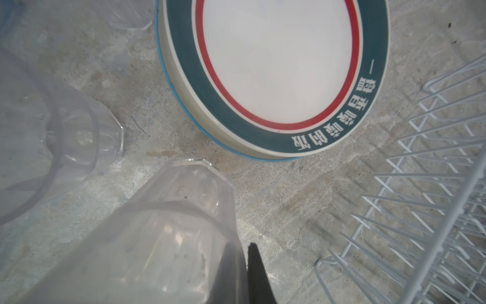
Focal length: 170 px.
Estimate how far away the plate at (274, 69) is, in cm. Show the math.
Actual span ≈ 19.4 cm
Opposite edges: (167, 80), (382, 80)
Span in pixels = 382 − 167 = 215 px
Depth = focal length × actual span ÷ span in pixels = 170 × 19.4 ÷ 215 = 15.3 cm
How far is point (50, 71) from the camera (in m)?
0.152
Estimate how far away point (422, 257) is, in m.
0.104
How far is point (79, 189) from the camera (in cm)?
16.2
